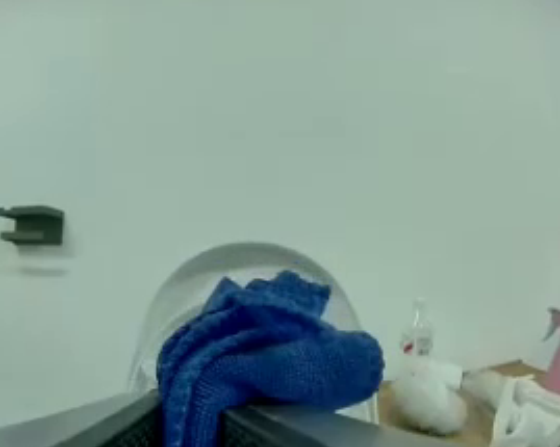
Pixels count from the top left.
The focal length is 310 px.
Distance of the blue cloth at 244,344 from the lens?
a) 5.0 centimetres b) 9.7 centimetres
b)
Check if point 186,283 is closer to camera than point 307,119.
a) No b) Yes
b)
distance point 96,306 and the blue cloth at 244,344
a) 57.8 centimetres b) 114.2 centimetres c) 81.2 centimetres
c)
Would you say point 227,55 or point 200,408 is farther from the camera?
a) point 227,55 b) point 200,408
a)
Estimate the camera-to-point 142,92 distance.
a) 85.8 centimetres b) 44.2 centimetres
a)
